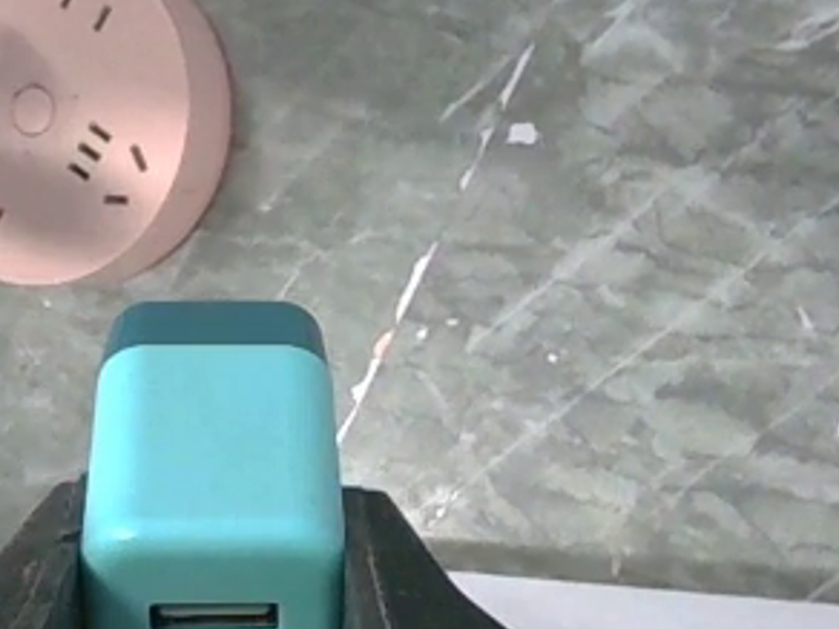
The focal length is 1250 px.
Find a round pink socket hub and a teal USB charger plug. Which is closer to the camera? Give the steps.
Round pink socket hub: at (61, 116), depth ~ 35.4 cm
Teal USB charger plug: at (214, 504), depth ~ 12.0 cm
Compare the depths: 12.0 < 35.4
Closer to the camera: teal USB charger plug
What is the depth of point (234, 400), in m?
0.134
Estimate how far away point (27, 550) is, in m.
0.120
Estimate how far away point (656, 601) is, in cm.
31.1
